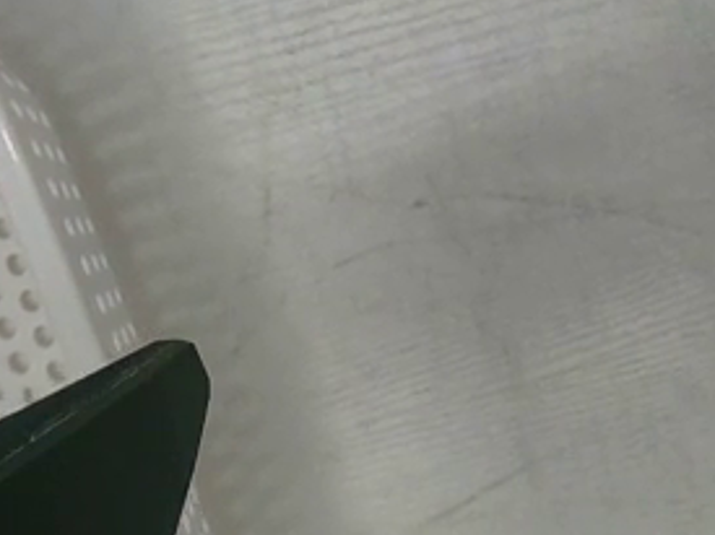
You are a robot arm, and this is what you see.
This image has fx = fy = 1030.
- lens-to-spot at (391,164) distance: 0.318m
- camera range to the spot at (214,502): 0.344m
- depth of the spot at (679,320): 0.315m
- measured depth of the spot at (609,14): 0.301m
- the spot at (529,154) camera depth: 0.312m
